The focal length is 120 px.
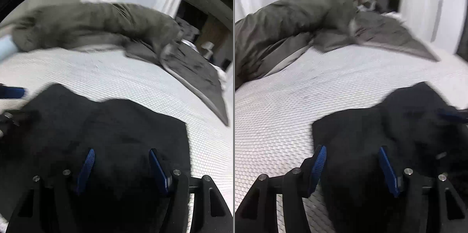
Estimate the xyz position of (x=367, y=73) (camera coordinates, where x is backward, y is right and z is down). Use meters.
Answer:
(-0.302, 0.042, -0.111)

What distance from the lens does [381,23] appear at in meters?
0.586

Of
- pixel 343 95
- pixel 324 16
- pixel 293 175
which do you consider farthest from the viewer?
pixel 324 16

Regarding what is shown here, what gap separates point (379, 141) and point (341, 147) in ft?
0.153

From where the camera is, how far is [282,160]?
139mm

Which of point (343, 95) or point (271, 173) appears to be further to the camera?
point (343, 95)

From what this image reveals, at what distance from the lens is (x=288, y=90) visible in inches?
10.44

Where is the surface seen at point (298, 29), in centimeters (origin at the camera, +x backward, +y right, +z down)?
(-42.6, -25.2, -41.3)

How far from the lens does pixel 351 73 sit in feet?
1.002

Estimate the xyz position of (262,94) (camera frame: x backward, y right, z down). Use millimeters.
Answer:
(-262, -242, -61)

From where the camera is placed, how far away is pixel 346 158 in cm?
13.2

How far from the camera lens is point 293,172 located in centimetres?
7.2

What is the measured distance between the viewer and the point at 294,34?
0.432m

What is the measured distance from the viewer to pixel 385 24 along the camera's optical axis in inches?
23.31

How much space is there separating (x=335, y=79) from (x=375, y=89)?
0.331 ft

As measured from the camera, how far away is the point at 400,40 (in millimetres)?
454

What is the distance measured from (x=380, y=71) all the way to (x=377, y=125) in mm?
207

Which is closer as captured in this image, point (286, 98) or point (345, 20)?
point (286, 98)

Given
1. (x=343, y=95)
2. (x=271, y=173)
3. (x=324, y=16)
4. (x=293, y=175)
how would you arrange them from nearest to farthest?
(x=293, y=175) → (x=271, y=173) → (x=343, y=95) → (x=324, y=16)

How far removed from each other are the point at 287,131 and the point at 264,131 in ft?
0.170

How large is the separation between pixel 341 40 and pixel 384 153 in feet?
1.672

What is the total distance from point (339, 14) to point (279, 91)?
1.489ft

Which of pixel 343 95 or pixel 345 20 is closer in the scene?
pixel 343 95
